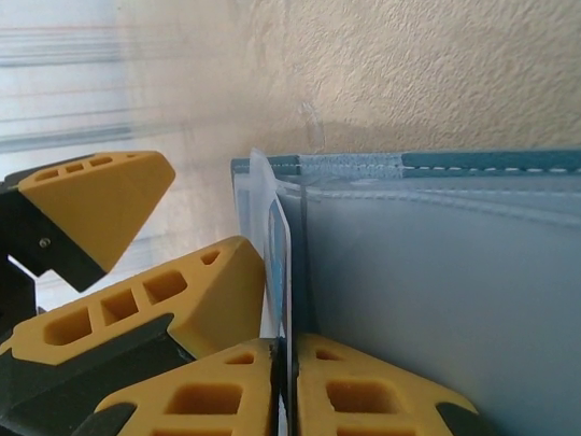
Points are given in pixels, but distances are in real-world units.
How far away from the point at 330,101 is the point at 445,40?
3.5 centimetres

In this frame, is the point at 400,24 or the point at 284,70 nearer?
the point at 400,24

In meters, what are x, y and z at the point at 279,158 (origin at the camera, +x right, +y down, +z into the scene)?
(-0.003, -0.017, 0.123)

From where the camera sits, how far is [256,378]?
0.072 meters

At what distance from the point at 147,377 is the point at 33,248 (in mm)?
127

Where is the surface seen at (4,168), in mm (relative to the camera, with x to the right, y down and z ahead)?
(-409, -71, 593)

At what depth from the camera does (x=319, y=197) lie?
0.097m

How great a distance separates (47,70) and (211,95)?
1.759 ft

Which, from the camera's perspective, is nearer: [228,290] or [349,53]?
[349,53]

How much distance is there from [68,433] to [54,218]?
0.123 meters

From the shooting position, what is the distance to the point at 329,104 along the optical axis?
94 mm

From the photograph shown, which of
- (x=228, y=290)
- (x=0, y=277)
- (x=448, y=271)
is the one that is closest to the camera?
(x=448, y=271)

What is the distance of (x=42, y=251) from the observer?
189mm

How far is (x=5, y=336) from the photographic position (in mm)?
97

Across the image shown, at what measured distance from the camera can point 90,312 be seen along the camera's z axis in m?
0.101

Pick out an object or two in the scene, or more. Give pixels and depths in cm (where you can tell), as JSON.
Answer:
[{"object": "card holder", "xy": [458, 269], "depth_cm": 6.5}, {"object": "credit card", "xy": [283, 228]}]

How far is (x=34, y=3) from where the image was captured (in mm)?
560

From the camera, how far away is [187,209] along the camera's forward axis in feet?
0.938
